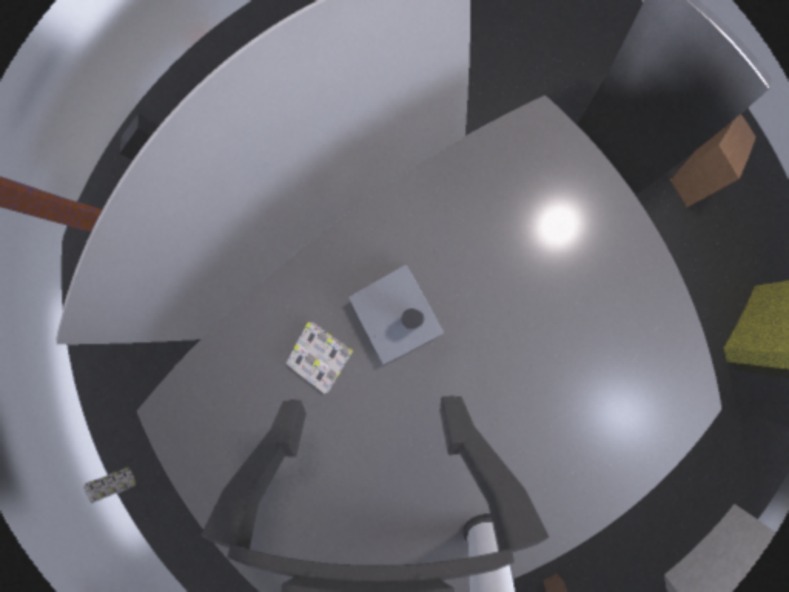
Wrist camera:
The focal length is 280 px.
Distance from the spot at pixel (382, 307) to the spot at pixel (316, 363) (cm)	16.7
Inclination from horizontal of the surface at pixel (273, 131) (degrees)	90
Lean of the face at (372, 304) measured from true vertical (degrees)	90
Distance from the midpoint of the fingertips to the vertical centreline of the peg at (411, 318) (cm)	4.6
